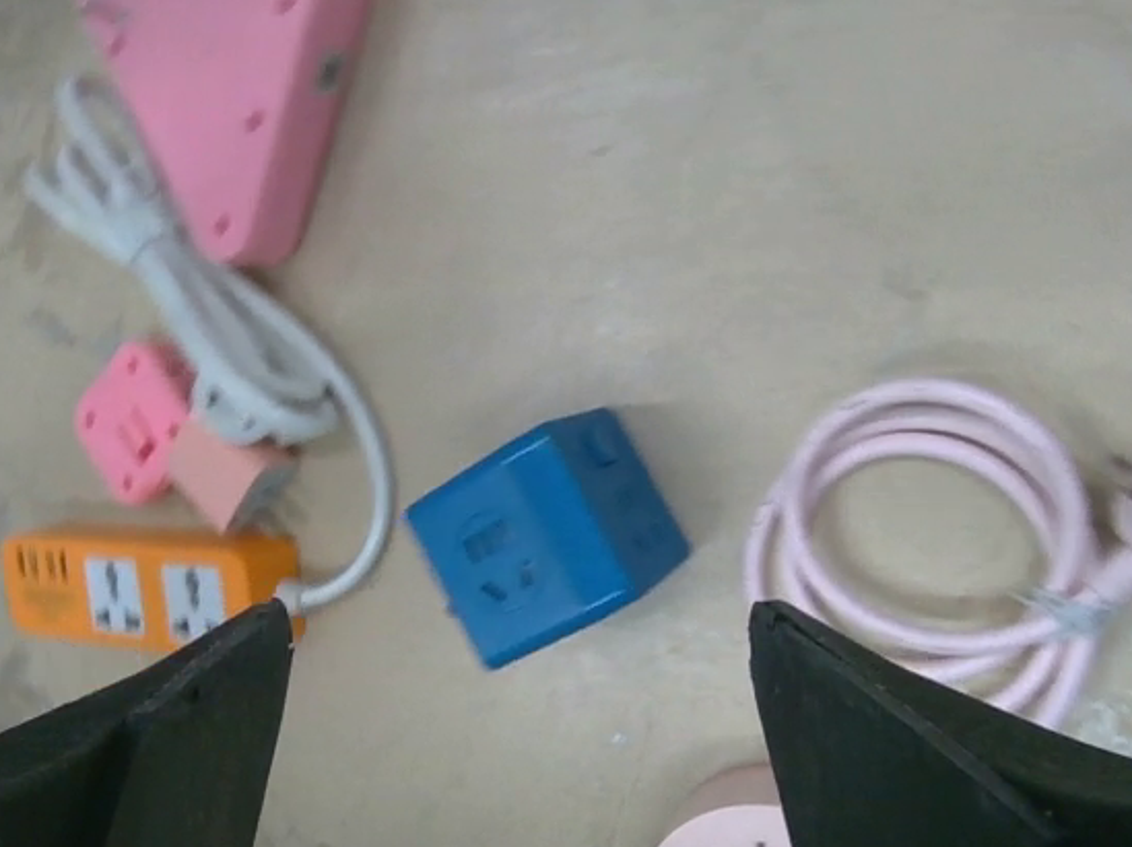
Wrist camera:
Query: Suppose the orange power strip is dragged straight away from the blue block at (x=549, y=534). Which way does it move in the camera's view, left or right?
A) left B) right
Result: A
Query: Someone told to hand over the right one of the orange power strip and the blue block at (x=549, y=534), as seen in this photo, gives the orange power strip. Was that wrong?
A) no B) yes
Result: B
